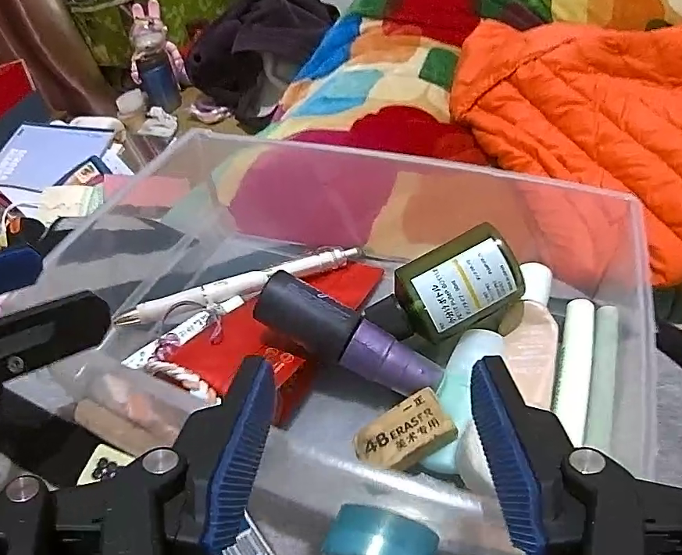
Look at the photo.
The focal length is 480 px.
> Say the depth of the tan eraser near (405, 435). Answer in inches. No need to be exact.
It's about 7in away.
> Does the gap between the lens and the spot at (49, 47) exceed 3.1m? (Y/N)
N
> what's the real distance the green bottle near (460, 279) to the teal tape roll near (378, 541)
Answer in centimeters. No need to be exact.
My estimate is 12cm.
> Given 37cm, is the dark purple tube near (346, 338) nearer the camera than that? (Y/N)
Y
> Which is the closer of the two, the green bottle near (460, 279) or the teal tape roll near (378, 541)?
Pretty sure it's the teal tape roll.
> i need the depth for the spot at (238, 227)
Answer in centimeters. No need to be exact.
32cm, roughly.
